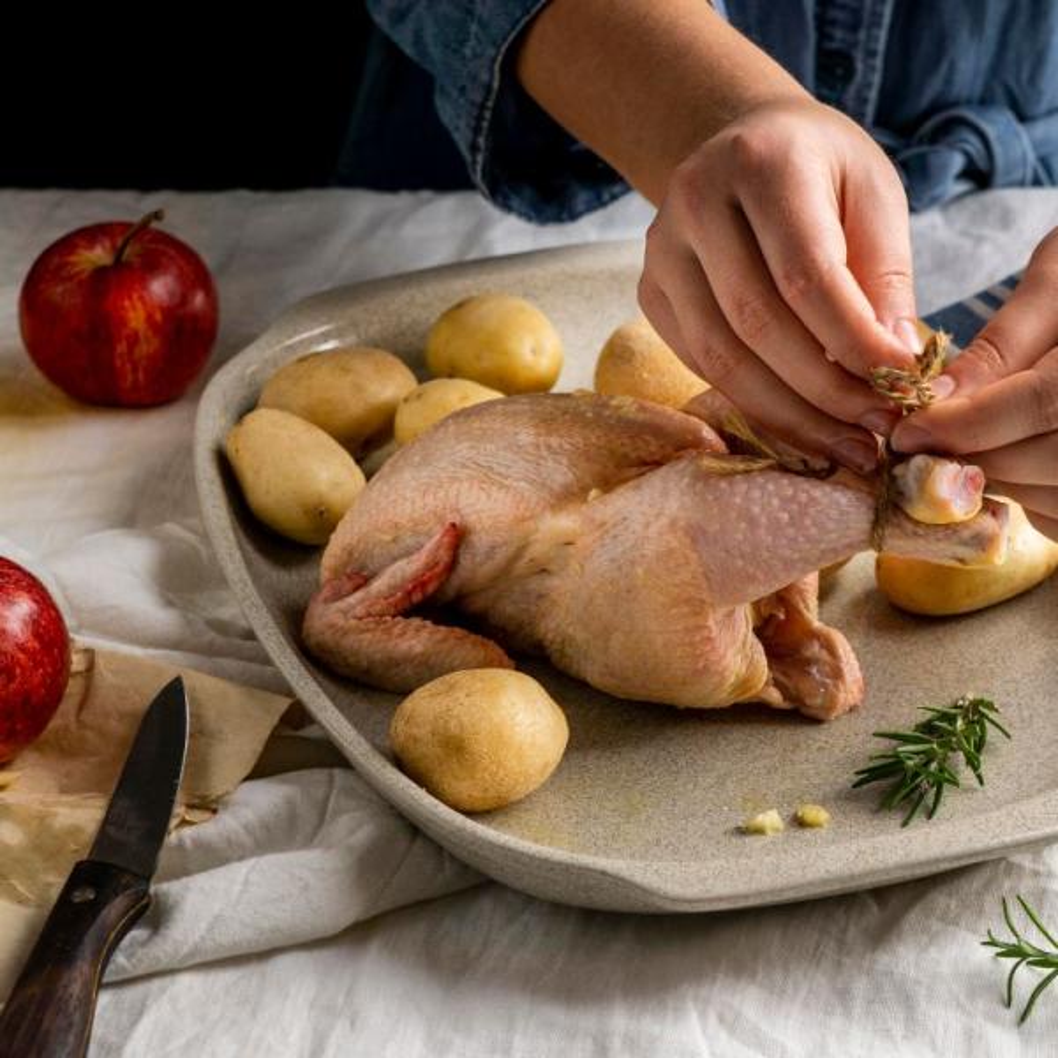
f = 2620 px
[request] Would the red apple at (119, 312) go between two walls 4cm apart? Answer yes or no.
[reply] no
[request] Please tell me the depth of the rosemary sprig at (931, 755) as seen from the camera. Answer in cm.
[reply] I'd say 84cm.
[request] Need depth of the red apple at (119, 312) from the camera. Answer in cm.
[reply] Close to 108cm.
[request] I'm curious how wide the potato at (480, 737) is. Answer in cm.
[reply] Around 6cm across.
